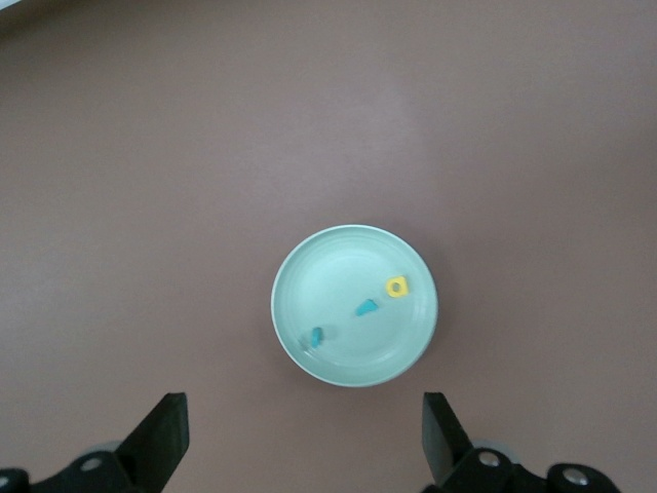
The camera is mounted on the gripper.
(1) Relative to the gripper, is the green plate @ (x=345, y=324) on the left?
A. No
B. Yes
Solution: A
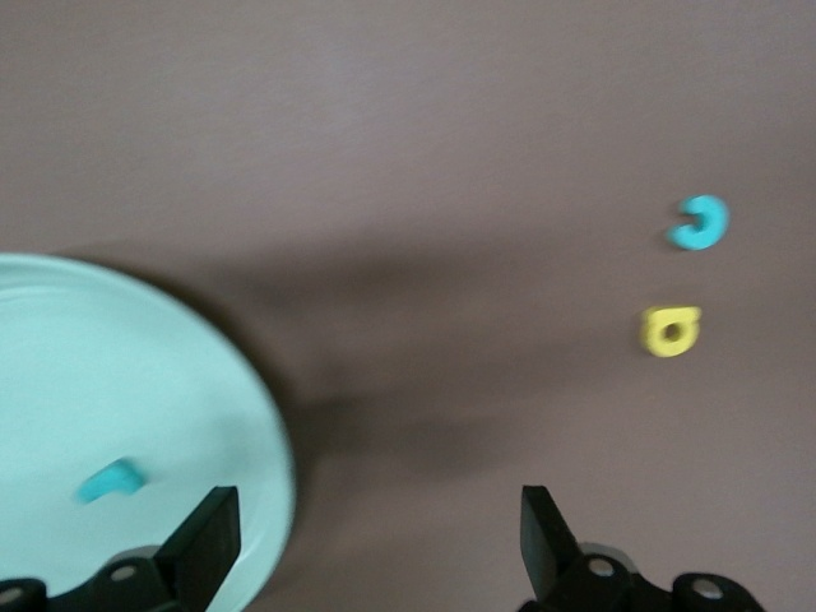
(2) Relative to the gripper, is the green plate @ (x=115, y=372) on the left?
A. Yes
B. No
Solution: A
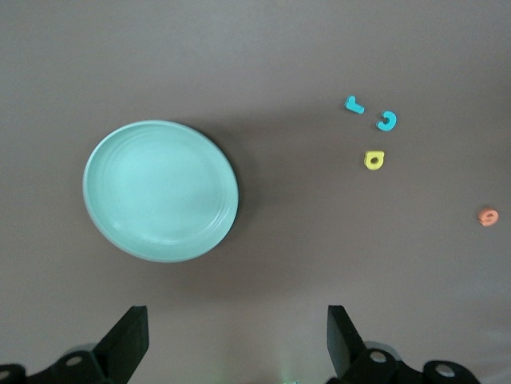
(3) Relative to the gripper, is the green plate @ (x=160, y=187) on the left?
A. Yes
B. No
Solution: A
